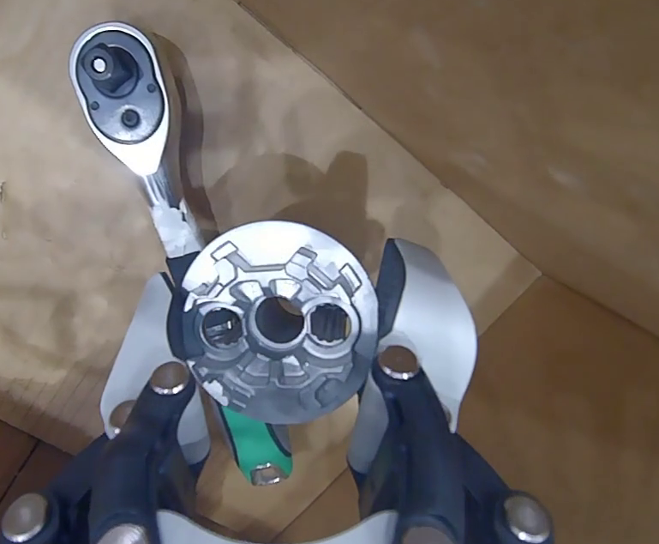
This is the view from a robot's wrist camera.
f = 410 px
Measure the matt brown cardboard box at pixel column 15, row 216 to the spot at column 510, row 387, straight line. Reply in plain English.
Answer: approx 221 millimeters
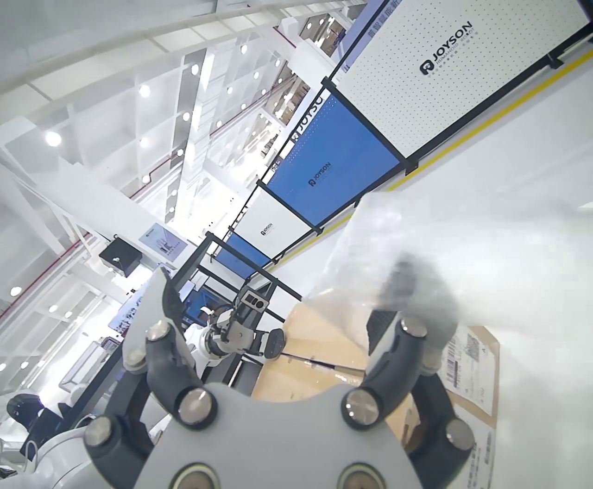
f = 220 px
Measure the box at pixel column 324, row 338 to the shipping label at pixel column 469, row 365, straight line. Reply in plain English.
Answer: approx 179 millimeters
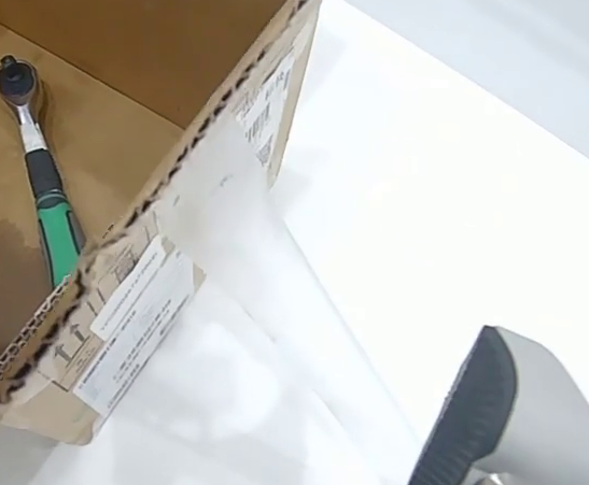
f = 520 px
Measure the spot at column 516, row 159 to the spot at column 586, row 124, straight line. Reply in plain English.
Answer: approx 1045 millimeters
